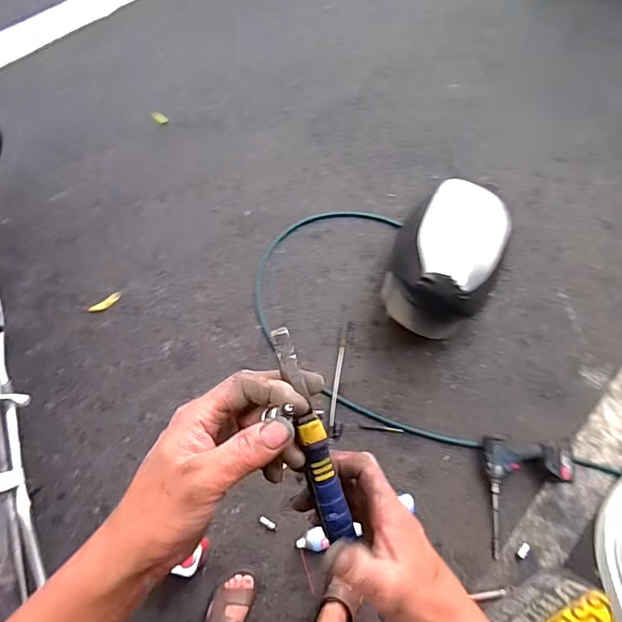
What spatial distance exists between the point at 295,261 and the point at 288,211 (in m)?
0.20

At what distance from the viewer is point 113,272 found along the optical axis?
4.802 ft

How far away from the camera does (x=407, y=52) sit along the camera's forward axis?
6.444 ft

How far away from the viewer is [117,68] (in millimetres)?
1736

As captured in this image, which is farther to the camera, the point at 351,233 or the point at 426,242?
the point at 351,233

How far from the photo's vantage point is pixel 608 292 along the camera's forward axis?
5.160ft

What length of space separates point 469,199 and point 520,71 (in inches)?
32.73

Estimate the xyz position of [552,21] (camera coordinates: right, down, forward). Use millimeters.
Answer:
(1064, -1280, 2057)

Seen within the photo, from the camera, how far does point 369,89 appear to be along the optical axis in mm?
1872

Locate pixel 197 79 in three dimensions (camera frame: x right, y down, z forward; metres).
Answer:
(-0.437, -0.887, 1.789)

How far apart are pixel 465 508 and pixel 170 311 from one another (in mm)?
1030

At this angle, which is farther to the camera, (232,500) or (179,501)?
(232,500)

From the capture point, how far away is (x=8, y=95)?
1553 millimetres

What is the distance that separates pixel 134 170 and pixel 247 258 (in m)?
0.50

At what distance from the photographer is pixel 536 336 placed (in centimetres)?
153.9

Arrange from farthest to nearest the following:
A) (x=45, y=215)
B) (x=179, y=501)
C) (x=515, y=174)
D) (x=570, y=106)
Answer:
(x=570, y=106)
(x=515, y=174)
(x=45, y=215)
(x=179, y=501)

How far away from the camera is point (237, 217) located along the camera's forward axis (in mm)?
1566

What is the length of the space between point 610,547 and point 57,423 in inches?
49.77

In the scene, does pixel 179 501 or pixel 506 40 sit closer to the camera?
pixel 179 501

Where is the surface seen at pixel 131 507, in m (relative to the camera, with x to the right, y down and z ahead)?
(-0.103, 0.112, 0.267)

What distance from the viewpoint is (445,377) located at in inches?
55.86

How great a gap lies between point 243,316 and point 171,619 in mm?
803

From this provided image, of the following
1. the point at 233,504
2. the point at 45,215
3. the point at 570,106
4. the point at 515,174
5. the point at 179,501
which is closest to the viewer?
the point at 179,501
